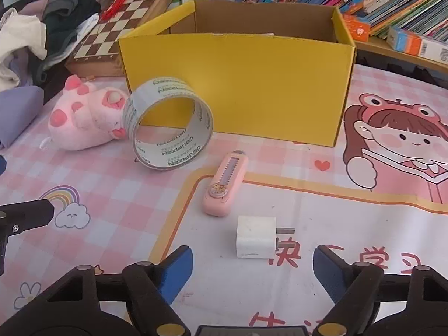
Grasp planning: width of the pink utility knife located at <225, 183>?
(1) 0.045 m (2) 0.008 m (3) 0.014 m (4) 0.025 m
4
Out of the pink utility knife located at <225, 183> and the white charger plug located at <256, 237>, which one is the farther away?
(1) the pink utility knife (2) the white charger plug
1
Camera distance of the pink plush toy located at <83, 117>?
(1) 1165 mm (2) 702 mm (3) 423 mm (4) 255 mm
4
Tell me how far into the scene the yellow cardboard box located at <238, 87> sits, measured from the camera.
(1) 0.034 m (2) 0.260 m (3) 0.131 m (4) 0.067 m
2
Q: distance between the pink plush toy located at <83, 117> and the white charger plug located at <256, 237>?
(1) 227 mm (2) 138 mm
1
